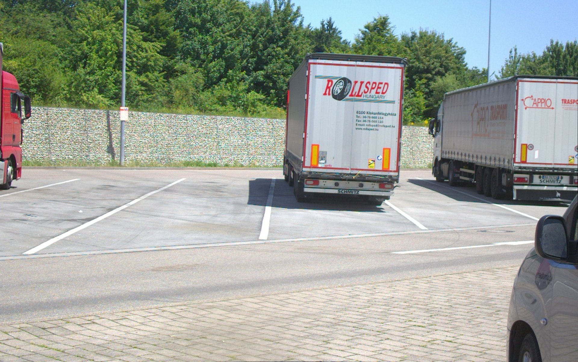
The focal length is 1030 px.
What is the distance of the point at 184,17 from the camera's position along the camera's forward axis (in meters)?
57.7

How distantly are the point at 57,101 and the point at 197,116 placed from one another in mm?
7110

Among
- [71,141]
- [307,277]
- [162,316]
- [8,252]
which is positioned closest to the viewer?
[162,316]

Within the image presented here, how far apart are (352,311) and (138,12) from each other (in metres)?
47.5

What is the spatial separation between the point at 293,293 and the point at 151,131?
39309 millimetres

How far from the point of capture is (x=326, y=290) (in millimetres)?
10456

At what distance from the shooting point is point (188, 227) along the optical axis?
20.6 m

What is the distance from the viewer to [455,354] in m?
7.62

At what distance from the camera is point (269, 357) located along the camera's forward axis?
729 centimetres

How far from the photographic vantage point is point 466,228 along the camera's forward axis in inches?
915

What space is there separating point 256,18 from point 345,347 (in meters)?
51.7

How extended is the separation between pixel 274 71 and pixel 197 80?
19.7 ft

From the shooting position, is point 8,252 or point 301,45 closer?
point 8,252

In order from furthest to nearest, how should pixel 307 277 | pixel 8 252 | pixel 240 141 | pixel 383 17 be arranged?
pixel 383 17, pixel 240 141, pixel 8 252, pixel 307 277

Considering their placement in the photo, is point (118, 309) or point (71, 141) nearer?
point (118, 309)

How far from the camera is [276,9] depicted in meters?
60.5

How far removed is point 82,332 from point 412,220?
1727cm

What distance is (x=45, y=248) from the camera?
16.4 m

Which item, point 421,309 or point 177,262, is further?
point 177,262

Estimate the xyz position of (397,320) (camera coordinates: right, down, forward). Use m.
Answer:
(0.97, 1.23, 8.98)

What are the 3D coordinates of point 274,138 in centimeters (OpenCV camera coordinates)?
(-68, -210, 5558)

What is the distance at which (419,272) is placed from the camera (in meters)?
13.6

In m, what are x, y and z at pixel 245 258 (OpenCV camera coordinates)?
(-0.61, 1.20, 15.29)
